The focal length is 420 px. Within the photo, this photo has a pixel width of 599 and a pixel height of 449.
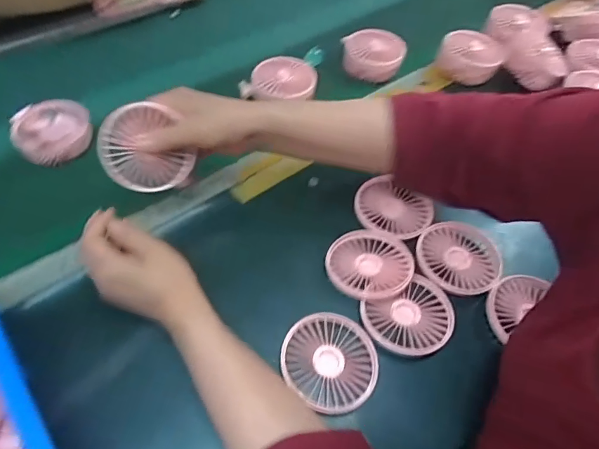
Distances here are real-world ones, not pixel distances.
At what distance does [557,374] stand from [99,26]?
78.3 centimetres

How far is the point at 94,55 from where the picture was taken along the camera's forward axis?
657 mm

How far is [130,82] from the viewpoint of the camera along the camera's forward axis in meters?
0.663

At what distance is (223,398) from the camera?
33.0 cm

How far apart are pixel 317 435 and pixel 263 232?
0.229m

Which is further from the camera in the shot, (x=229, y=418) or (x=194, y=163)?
(x=194, y=163)

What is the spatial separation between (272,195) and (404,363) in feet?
0.775

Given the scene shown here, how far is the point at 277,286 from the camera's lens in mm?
451

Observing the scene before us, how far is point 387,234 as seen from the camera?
1.568 ft

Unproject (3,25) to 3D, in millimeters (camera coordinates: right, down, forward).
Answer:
(-489, -328, 655)

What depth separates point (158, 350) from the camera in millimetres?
405

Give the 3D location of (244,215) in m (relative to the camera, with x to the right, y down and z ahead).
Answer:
(-0.066, -0.011, 0.489)

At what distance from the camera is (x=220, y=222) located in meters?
0.477

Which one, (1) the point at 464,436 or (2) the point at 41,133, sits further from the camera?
(2) the point at 41,133

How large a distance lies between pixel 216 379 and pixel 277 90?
1.303 feet

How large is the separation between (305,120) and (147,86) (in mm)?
388

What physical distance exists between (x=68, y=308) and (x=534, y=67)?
2.250 ft

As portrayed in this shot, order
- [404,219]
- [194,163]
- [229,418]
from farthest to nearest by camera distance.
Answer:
[404,219]
[194,163]
[229,418]

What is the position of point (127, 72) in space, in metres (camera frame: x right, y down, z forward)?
(-0.283, -0.250, 0.666)

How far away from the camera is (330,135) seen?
41.9 centimetres

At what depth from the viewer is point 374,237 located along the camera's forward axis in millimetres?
478

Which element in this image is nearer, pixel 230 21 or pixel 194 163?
pixel 194 163

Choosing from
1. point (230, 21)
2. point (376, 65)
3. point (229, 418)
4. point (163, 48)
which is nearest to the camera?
point (229, 418)
